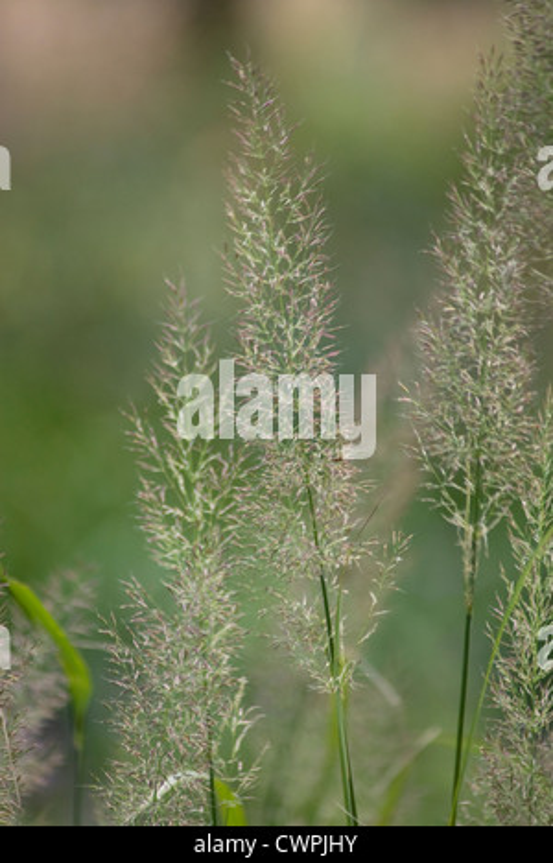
**Teleop here, how wide is the grass stalk located at (338, 683) so I can set the jaws? No need to be exact. Don't use digits.**
three millimetres

**Now find how far the green stem located at (469, 629) is from the silvery grass flower head located at (294, 347). No need to be exact. Don't use digits.**
one hundred twenty-seven millimetres

**So how long's the silvery grass flower head located at (294, 347)? No need to be exact. Don't use digits.**
two hundred ninety-seven millimetres

